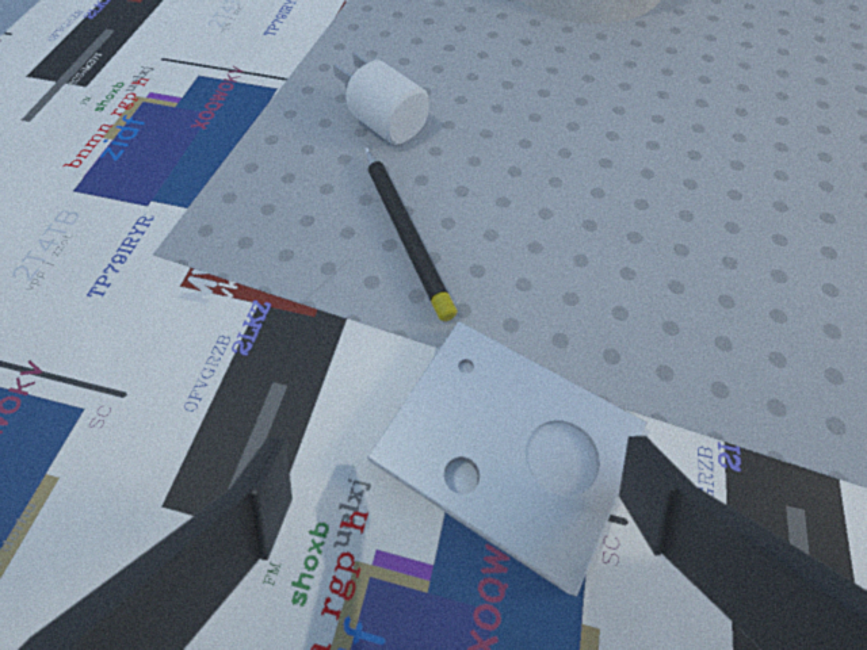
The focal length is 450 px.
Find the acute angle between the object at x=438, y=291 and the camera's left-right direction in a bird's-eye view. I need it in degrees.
Around 67 deg
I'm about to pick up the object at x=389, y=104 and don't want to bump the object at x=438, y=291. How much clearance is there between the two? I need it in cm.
Around 1 cm
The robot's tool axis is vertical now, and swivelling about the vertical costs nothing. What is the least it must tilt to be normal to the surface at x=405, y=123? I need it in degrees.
Around 90 deg
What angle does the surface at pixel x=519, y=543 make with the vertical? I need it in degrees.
Around 90 deg
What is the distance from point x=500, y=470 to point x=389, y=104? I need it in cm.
Around 17 cm
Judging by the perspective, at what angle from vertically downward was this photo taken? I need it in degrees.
Around 27 deg
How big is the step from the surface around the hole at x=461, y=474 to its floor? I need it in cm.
Around 1 cm
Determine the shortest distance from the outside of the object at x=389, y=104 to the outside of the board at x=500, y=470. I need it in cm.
Around 10 cm
